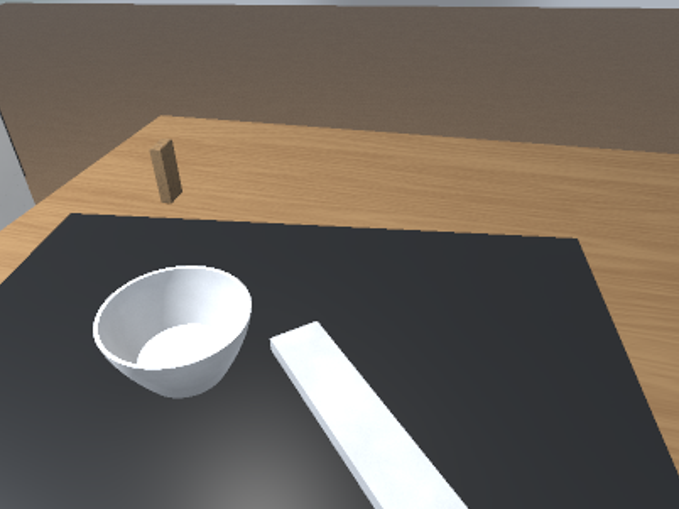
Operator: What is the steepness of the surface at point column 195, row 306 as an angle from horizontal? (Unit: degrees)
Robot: ~65°.
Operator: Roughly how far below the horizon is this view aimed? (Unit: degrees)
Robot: ~35°.
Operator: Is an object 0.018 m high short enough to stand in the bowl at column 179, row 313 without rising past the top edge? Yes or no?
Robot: Yes.
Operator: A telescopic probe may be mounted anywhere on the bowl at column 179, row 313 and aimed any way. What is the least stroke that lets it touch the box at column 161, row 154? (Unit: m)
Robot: ~0.165 m.
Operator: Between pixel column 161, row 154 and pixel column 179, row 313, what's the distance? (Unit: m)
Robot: ~0.180 m.
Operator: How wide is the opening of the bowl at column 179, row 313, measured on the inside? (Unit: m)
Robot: ~0.082 m.
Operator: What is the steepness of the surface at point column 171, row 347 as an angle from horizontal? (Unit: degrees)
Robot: ~0°.
